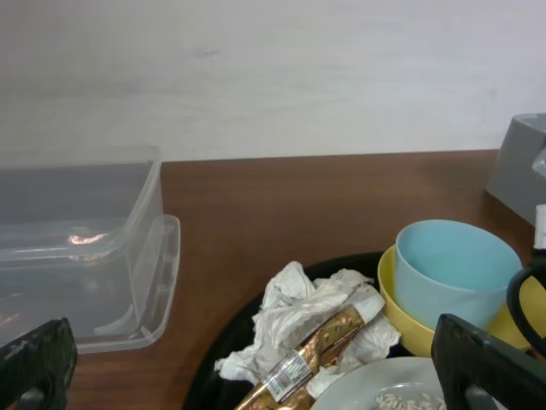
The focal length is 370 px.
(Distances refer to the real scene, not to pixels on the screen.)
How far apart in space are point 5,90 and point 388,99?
1.946 feet

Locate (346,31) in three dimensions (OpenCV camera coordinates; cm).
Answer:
(10.7, -25.3, 54.3)

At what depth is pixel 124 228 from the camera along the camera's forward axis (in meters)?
0.26

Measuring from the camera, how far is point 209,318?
0.32m

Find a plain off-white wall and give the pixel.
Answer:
[256, 68]

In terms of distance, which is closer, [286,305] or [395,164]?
[286,305]

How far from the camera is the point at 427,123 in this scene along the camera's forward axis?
2.049 feet

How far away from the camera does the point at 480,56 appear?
579 millimetres

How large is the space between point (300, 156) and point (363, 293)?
384 mm

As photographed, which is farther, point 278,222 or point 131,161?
point 278,222

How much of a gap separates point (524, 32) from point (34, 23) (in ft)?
2.35

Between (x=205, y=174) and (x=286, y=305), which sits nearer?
(x=286, y=305)

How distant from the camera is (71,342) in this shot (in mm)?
92

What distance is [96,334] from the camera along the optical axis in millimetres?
297

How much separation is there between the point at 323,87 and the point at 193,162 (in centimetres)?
24.2

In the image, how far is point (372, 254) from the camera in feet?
1.23

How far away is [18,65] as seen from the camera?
0.52 m

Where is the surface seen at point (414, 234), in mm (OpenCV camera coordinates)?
(105, 22, 278)
